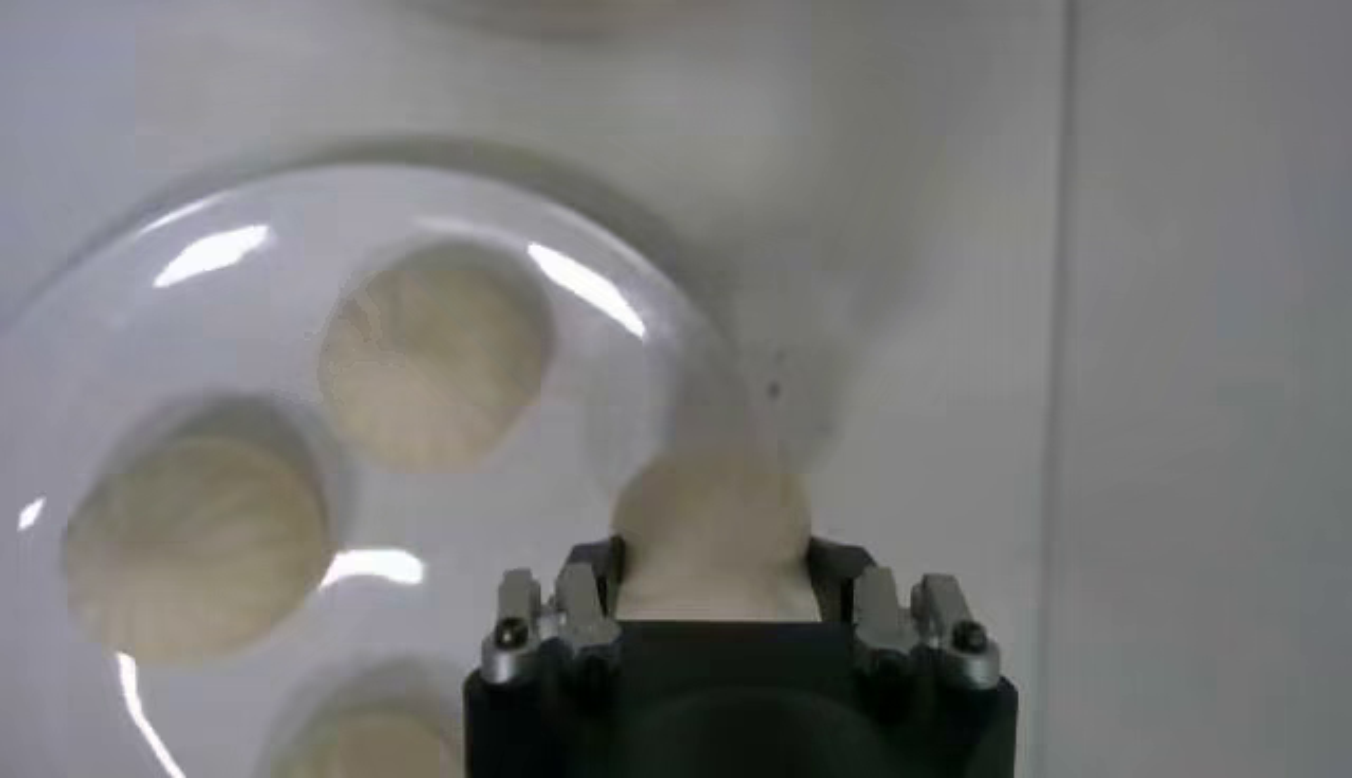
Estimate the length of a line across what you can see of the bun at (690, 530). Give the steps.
Physical size ~ 6.7 cm
Edge pixels: (613, 530), (810, 530)
Apparent size = 810 - 613 = 197 px
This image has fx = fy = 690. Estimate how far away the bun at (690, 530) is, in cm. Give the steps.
Depth = focal length * physical size / apparent size = 690 * 6.7 / 197 = 23.5 cm
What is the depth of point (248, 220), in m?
0.26
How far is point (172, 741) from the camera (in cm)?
26.1
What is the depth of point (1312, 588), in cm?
38.7
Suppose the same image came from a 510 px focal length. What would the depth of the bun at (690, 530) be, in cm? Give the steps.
Depth = focal length * physical size / apparent size = 510 * 6.7 / 197 = 17.3 cm
